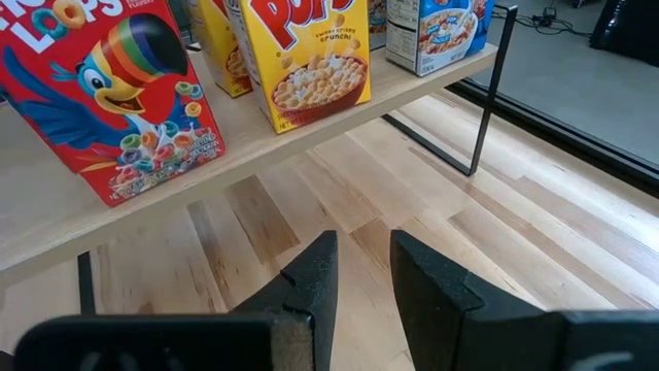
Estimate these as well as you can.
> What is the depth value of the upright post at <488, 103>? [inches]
About 12.4in.
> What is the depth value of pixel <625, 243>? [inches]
About 12.0in.
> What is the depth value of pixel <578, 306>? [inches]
About 10.6in.
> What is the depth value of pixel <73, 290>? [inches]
About 12.8in.
